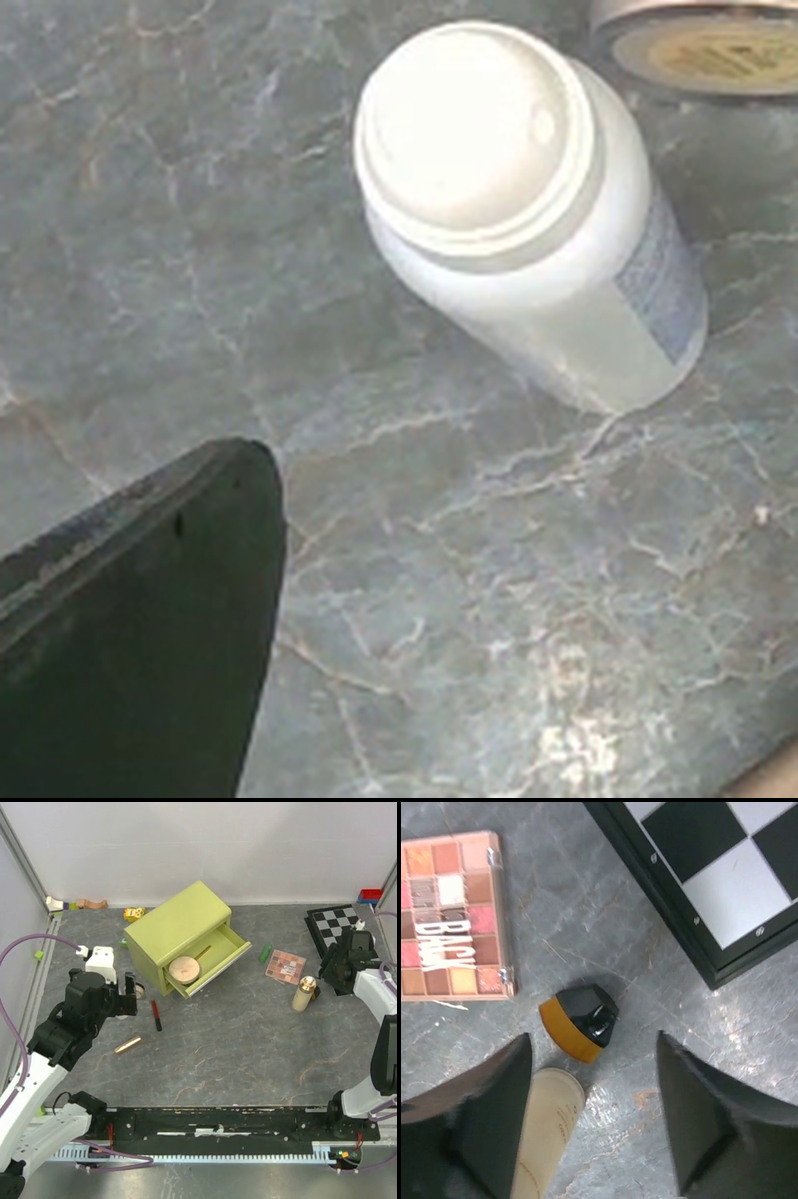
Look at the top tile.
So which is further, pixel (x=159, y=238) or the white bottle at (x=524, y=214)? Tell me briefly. I'd go with pixel (x=159, y=238).
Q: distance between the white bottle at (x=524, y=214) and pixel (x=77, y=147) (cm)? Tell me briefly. approx 20.0cm
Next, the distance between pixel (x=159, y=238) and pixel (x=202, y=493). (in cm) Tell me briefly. Somewhere around 27.4cm.
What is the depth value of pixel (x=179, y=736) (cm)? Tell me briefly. I'd say 13.1cm.
